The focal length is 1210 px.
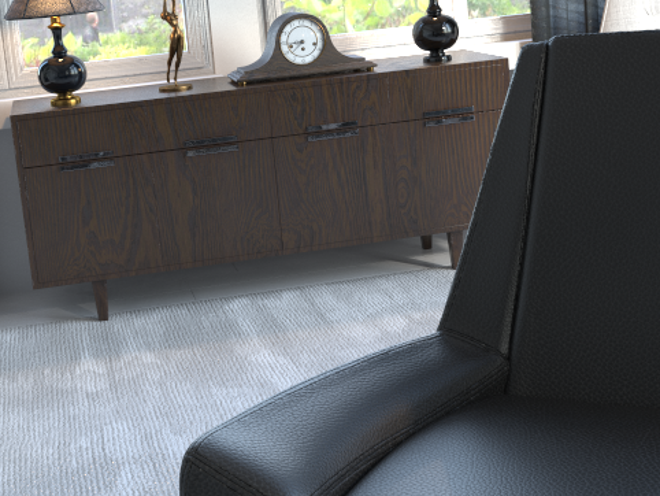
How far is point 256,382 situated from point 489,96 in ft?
3.82

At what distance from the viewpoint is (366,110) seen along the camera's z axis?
11.1 ft

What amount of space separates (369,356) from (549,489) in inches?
14.2

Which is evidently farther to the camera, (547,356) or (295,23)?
(295,23)

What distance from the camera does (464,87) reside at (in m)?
3.44

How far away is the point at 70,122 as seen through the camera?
3.20m

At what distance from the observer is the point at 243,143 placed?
10.9 ft

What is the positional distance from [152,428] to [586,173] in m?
1.24

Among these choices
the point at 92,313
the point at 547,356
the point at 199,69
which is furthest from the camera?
the point at 199,69

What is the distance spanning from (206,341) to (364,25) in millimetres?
1267

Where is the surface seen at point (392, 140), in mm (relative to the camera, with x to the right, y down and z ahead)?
(175, -304, 3421)

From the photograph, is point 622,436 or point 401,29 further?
point 401,29

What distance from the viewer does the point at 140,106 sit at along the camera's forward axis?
3238 mm

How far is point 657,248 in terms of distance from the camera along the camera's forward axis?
65.4 inches

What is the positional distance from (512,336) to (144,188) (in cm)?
176

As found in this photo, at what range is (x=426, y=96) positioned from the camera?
3418 millimetres

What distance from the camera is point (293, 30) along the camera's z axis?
3.38 meters

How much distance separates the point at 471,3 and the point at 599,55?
88.7 inches

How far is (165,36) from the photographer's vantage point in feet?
12.2

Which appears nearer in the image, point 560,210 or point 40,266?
point 560,210

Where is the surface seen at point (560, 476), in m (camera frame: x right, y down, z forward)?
(0.26, 0.26, 1.41)

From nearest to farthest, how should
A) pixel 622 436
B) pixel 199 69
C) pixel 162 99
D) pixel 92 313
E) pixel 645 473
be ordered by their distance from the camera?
pixel 645 473 < pixel 622 436 < pixel 162 99 < pixel 92 313 < pixel 199 69

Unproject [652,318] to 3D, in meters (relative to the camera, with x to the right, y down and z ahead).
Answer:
(0.43, 0.09, 1.66)
